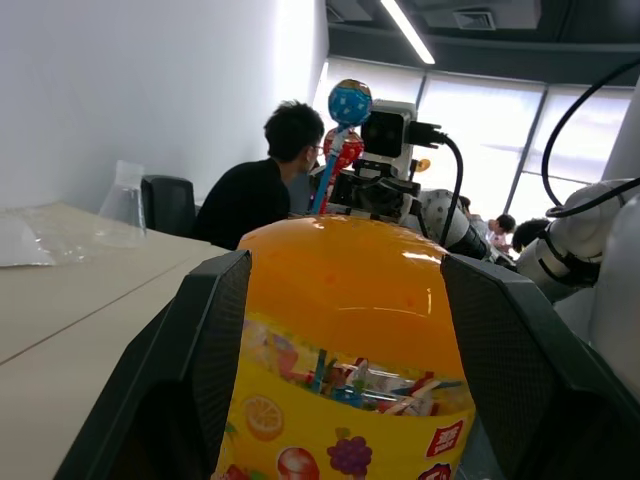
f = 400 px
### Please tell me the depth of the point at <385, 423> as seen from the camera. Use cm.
14.5 cm or so.

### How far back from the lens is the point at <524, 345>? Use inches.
Estimated at 2.6 in.

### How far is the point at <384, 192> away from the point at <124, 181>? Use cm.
56.9 cm

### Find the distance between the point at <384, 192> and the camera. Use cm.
I'd estimate 32.7 cm.

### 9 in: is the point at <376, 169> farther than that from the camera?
Yes

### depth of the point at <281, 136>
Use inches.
It's about 46.2 in away.

